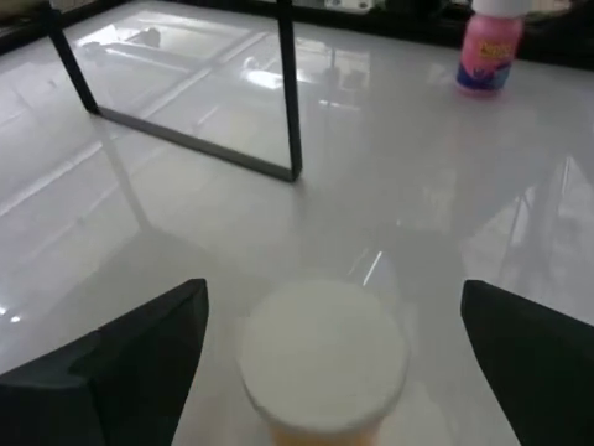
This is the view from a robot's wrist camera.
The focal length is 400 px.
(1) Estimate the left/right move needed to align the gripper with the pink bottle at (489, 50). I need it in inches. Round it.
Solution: I'd say 5 inches to the right.
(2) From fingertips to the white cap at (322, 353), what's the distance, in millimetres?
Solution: 16 millimetres.
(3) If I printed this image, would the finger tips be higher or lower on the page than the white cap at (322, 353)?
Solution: In the image, the finger tips appear higher than the white cap at (322, 353).
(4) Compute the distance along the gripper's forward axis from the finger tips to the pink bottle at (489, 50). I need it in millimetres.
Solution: 218 millimetres more.
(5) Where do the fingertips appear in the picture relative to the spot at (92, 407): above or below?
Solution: In the picture, the fingertips are above the spot at (92, 407).
